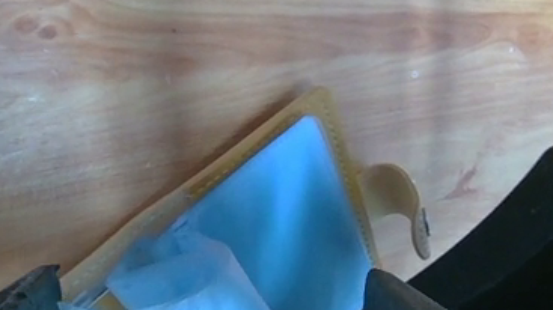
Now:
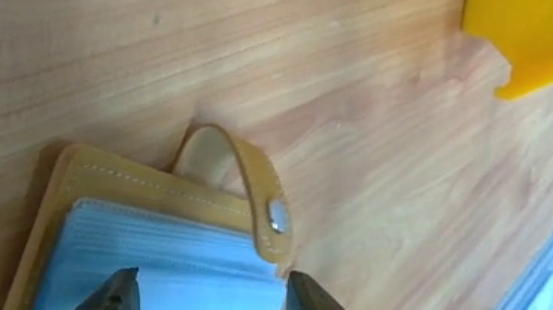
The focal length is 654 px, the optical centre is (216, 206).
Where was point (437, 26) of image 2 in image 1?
out of view
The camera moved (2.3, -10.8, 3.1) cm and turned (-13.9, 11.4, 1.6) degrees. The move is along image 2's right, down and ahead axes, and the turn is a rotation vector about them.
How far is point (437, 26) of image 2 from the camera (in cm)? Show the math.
Match in image 1: out of view, so can't triangulate
Depth by eye ≈ 28.4 cm
